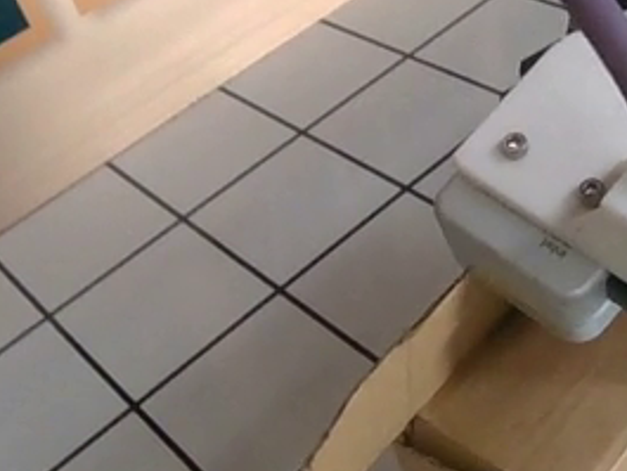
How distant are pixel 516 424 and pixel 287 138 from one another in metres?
0.407

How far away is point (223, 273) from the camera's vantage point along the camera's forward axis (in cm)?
54.4

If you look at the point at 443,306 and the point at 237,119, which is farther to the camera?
the point at 237,119

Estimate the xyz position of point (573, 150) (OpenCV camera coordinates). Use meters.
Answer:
(0.053, -0.017, 0.187)

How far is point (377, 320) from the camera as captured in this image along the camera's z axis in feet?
1.596

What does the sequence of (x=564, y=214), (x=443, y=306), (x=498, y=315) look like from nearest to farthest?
1. (x=564, y=214)
2. (x=443, y=306)
3. (x=498, y=315)

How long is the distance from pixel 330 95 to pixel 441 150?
0.108 meters

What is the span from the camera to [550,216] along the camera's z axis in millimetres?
182

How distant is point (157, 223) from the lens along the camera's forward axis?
1.943 ft

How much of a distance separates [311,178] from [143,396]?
17.5 cm

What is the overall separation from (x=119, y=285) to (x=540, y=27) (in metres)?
0.333

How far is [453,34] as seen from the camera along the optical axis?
26.12 inches

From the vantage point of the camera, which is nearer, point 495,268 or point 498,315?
point 495,268

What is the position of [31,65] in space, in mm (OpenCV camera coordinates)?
(-175, -106, 591)

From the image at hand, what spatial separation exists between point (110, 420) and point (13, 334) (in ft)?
0.339

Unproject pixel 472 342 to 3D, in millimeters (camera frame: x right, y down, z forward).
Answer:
(42, 28, 248)

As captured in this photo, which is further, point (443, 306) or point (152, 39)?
point (152, 39)

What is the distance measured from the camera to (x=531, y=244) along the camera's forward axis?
0.185 m

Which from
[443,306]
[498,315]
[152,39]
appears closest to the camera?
[443,306]

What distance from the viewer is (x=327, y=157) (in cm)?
59.7

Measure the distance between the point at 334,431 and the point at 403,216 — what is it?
1.085 ft

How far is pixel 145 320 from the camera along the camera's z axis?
53.1 cm

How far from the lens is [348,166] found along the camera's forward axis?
0.584m
